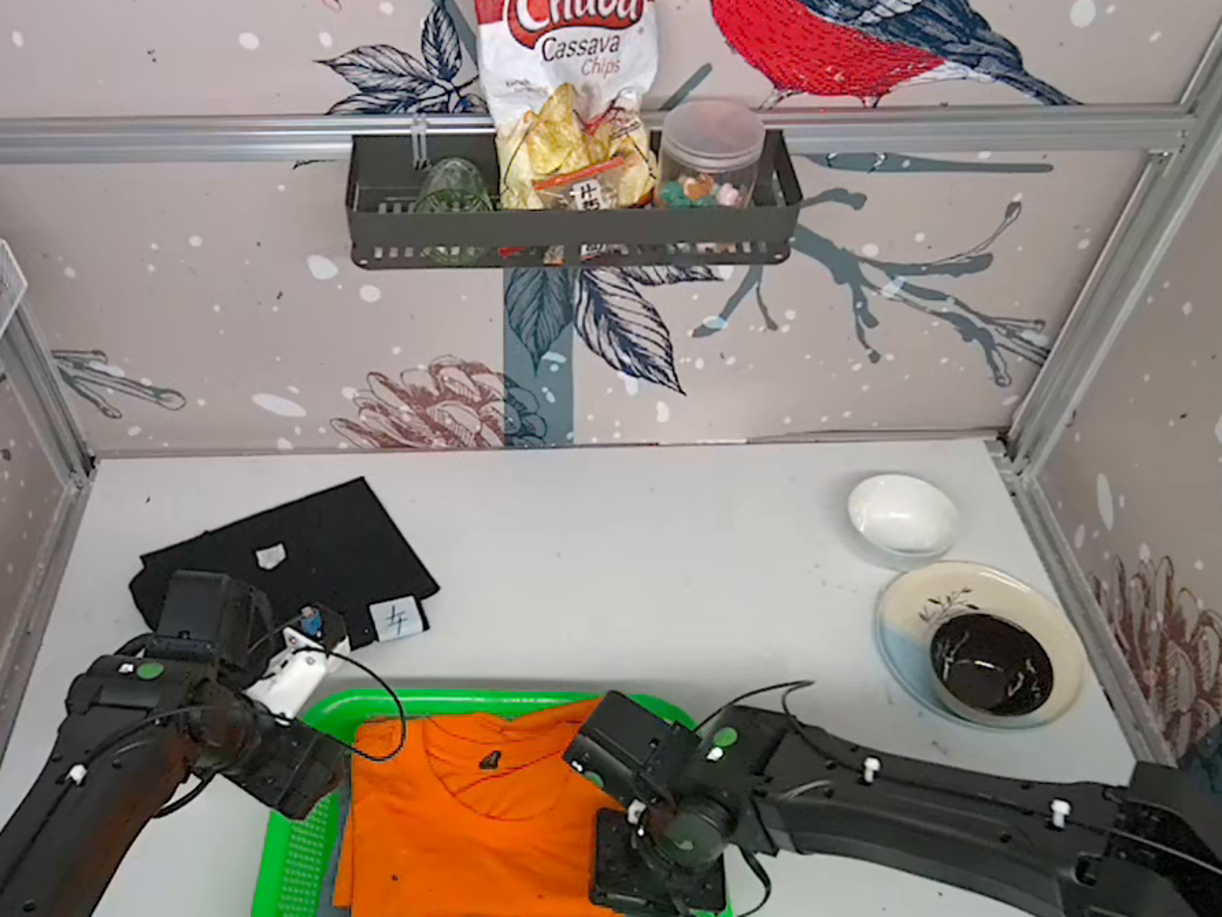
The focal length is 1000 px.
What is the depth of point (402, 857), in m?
0.872
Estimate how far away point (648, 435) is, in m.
1.265
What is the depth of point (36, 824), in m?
0.498
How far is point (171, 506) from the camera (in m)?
1.188
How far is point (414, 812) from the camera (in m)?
0.885
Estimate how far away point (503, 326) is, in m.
1.172
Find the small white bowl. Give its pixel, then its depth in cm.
(896, 514), 112.7 cm
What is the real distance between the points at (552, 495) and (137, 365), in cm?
51.9
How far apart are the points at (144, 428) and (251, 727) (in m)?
0.659
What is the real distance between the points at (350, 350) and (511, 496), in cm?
25.9
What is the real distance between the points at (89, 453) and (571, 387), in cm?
61.6
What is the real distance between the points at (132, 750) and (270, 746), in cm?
19.8
